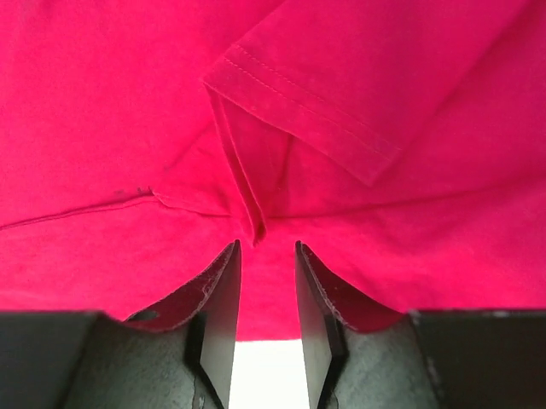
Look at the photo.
- How far is the spot at 265,189 from me, looking through this camera, in inches? Just the number.
= 6.7
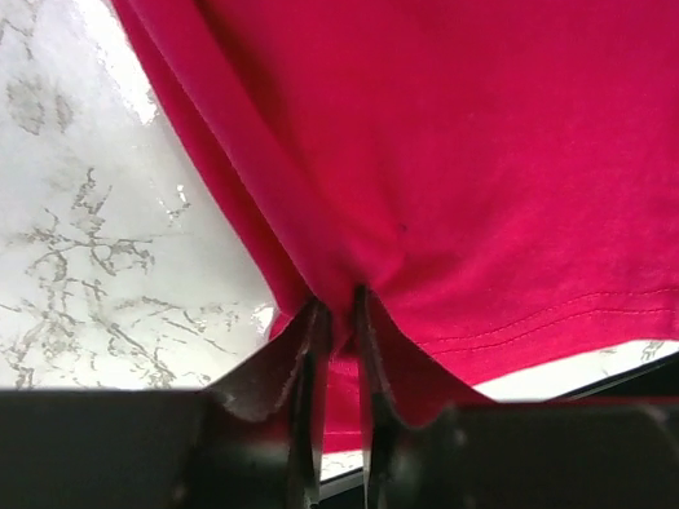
- How far is the spot at 418,377 from me, looking through this camera, in inches? Just the number.
= 3.3
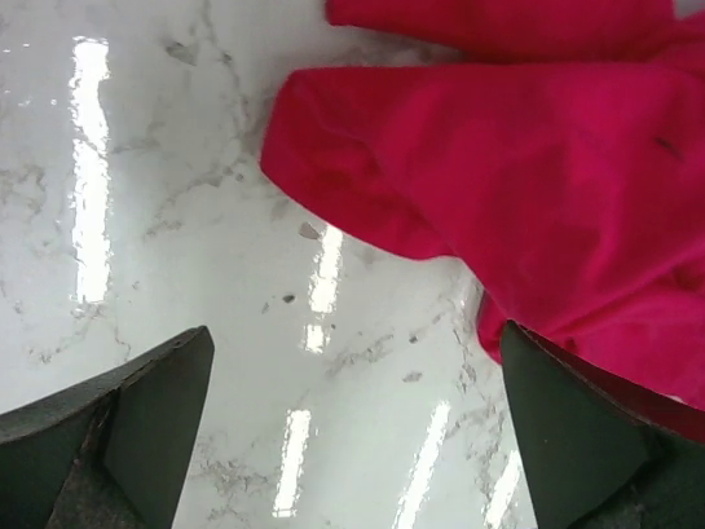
- How far is the spot at 189,211 from me, looking through this camera, in inches? Just the number.
= 8.1
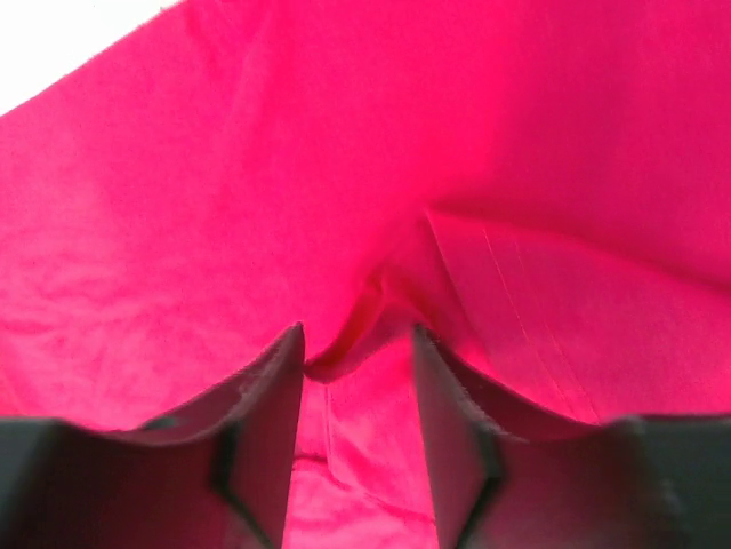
- How far is the spot at 660,183 from me, looking through this camera, in inches? Just the number.
= 4.6
